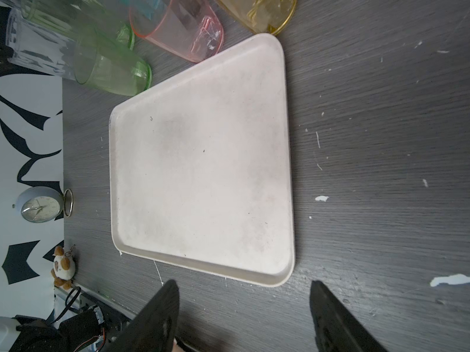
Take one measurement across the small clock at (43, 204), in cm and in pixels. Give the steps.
Actual span ≈ 8.8 cm
Opposite edges: (43, 222), (44, 186)
Apparent span = √((44 - 43)² + (222 - 186)²) = 36 px
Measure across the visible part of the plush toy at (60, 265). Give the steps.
Actual span ≈ 5.7 cm
Opposite edges: (53, 264), (75, 268)
Apparent span = √((75 - 53)² + (268 - 264)²) = 22 px
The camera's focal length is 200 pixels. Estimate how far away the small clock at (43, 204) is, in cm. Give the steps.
Distance = focal length × actual span / apparent span = 200 × 8.8 / 36 = 48.9 cm
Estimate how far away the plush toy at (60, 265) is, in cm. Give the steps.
Distance = focal length × actual span / apparent span = 200 × 5.7 / 22 = 51.8 cm
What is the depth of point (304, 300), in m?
0.212
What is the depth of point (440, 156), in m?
0.156
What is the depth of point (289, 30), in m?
0.224
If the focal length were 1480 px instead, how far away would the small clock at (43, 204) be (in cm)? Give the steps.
Distance = focal length × actual span / apparent span = 1480 × 8.8 / 36 = 361.8 cm
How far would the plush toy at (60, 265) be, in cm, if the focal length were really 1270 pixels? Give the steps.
Distance = focal length × actual span / apparent span = 1270 × 5.7 / 22 = 329.0 cm
